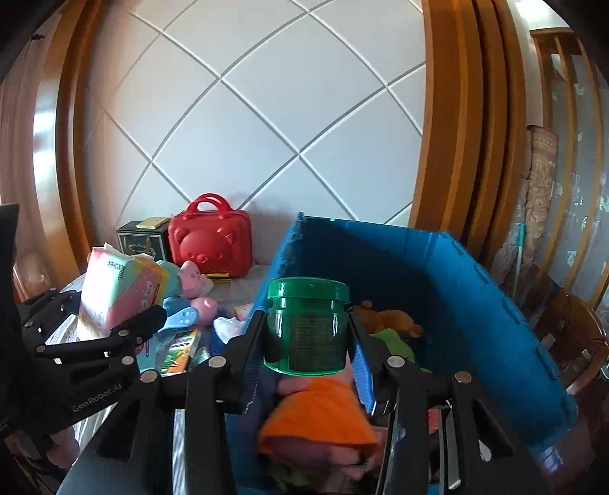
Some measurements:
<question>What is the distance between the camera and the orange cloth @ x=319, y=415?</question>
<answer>20.0cm</answer>
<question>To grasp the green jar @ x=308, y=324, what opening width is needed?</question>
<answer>3.9cm</answer>
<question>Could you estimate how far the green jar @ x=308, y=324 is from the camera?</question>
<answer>9.9cm</answer>
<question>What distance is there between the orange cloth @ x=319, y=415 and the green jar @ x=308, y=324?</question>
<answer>16.7cm</answer>
